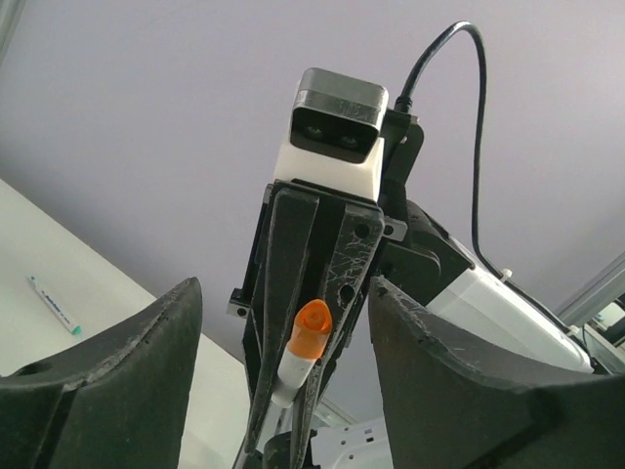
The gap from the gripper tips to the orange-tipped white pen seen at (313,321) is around 0.016 m.
